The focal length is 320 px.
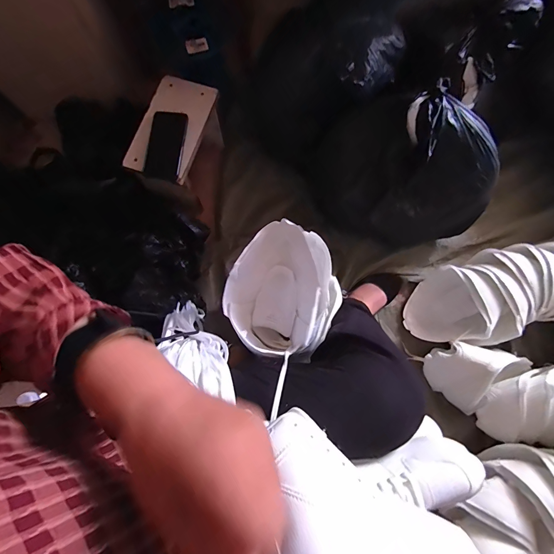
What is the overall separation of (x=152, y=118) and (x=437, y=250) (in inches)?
32.37

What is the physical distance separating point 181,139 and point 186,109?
96 mm

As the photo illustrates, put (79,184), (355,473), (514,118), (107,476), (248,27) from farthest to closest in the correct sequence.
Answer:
(514,118)
(248,27)
(79,184)
(355,473)
(107,476)

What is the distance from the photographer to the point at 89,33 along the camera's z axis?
3.490 feet

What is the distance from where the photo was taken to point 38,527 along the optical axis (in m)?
0.175

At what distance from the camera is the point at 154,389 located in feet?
0.720

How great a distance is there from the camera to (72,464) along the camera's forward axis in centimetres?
21.6

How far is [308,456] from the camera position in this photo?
247 millimetres

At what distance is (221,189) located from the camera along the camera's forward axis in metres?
0.933

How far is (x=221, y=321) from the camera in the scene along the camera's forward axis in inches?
32.50

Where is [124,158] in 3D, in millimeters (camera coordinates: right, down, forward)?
(-346, -269, 723)

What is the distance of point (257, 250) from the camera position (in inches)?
21.85

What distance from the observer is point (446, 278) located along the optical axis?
32.90 inches

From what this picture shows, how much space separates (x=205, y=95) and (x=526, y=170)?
920 mm

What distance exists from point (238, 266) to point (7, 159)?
1061 millimetres

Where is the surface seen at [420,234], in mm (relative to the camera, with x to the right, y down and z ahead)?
(362, -108, 806)

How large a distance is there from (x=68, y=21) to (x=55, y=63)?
192 millimetres

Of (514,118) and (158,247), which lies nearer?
(158,247)

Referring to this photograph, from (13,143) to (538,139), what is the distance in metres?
1.578

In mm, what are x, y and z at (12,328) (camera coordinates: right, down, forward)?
(-191, 37, 230)

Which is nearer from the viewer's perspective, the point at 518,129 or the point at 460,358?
the point at 460,358

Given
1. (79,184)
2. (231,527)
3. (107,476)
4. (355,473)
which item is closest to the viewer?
(231,527)
